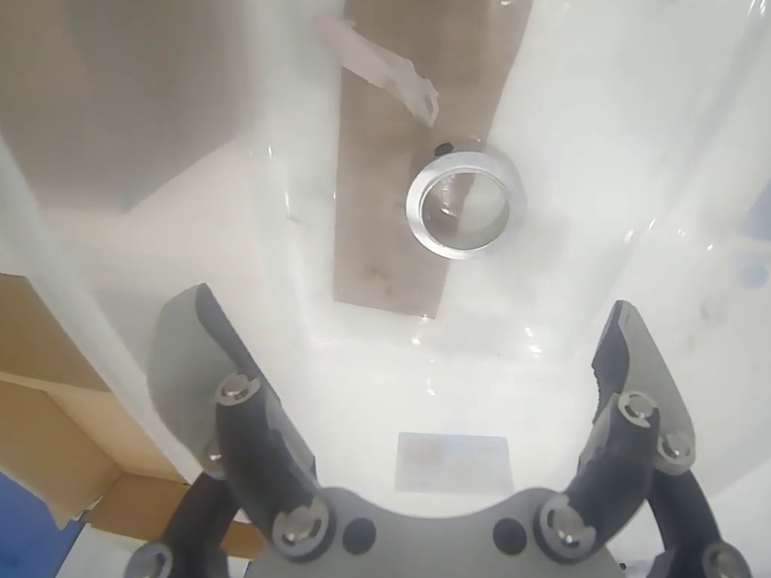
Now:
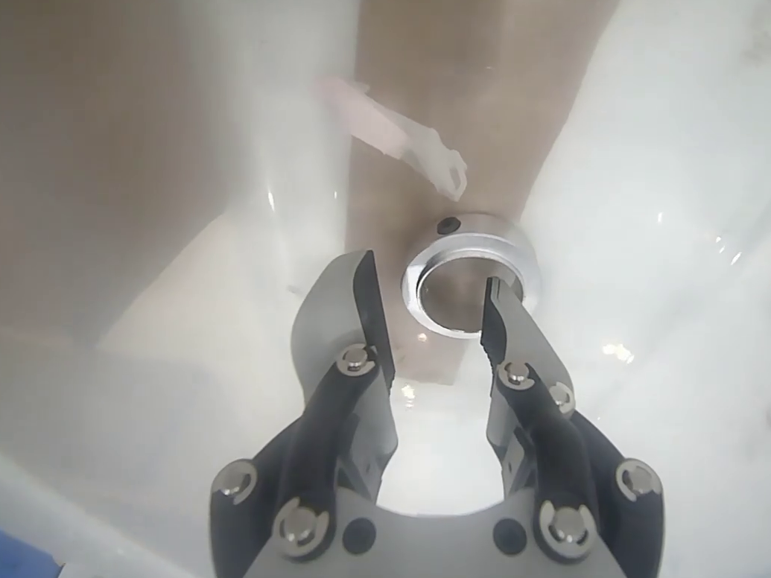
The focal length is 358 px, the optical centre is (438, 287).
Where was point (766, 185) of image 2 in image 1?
[694, 110]
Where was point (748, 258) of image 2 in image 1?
[687, 181]
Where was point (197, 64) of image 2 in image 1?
[220, 5]
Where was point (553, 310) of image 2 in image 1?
[519, 236]
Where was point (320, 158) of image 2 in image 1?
[317, 87]
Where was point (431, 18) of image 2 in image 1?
out of view
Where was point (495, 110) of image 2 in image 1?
[459, 42]
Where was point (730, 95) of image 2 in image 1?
[651, 27]
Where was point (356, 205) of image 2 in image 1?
[347, 131]
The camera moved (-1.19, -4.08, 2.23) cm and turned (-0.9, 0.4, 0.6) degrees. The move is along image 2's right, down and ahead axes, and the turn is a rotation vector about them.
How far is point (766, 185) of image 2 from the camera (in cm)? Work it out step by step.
Same point in image 1: (694, 110)
Lens distortion: too large to triangulate
Estimated depth ≈ 12.0 cm
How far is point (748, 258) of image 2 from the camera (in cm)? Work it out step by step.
Same point in image 1: (687, 181)
Lens distortion: too large to triangulate
Estimated depth ≈ 13.9 cm
